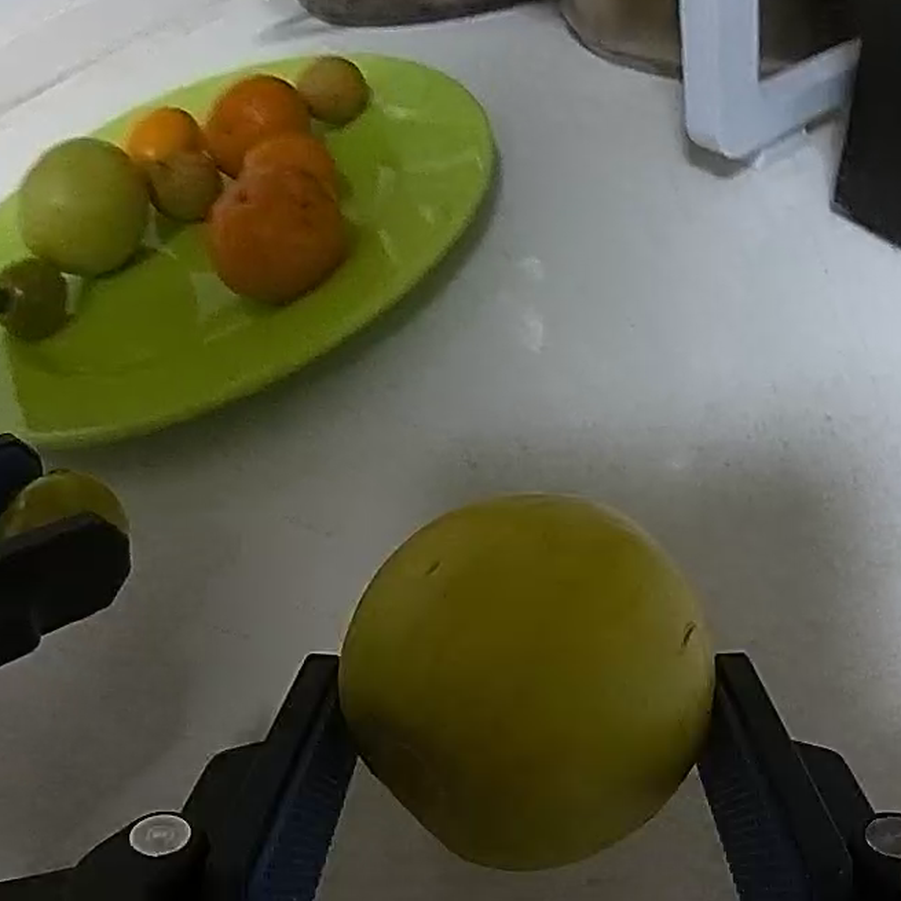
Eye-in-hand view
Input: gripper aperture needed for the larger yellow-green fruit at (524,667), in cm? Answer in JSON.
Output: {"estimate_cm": 4.6}
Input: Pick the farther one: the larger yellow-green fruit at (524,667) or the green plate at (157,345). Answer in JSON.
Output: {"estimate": "green plate"}
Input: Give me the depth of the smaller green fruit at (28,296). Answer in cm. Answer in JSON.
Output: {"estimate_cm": 24.7}
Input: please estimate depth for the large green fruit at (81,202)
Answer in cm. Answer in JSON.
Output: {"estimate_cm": 25.1}
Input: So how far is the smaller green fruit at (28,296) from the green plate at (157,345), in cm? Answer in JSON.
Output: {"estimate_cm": 5.5}
